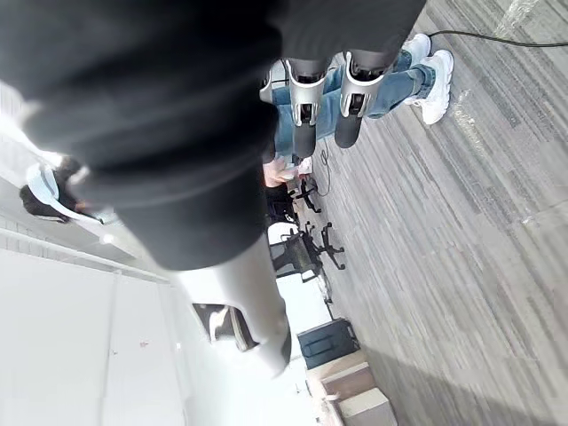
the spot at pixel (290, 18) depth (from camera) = 6.0cm.
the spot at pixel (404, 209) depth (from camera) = 145.4cm.
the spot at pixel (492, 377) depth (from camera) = 119.9cm.
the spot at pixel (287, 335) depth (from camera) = 10.9cm.
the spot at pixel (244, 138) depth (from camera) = 6.5cm.
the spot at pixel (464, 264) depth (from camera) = 114.7cm.
